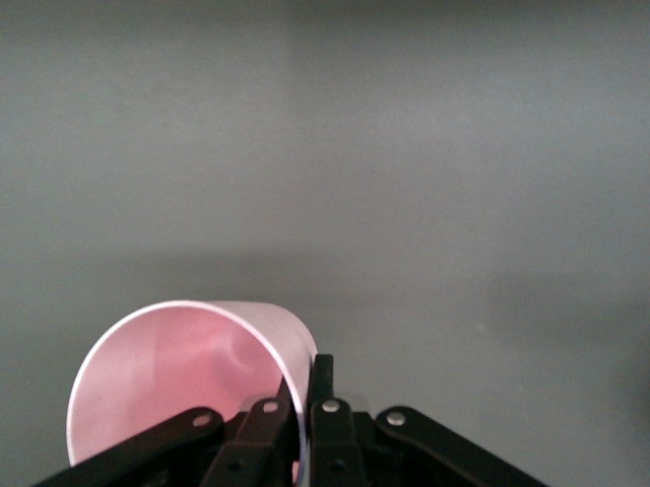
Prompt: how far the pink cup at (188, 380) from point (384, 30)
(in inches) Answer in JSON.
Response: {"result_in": 13.6}

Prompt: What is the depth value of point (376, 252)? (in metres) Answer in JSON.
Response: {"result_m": 0.414}

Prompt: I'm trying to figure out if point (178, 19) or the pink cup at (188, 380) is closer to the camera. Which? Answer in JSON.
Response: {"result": "pink cup at (188, 380)"}

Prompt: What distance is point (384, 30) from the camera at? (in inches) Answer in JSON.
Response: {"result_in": 14.6}

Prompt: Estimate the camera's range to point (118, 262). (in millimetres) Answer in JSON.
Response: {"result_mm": 436}

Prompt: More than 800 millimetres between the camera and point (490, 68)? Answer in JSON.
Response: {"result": false}

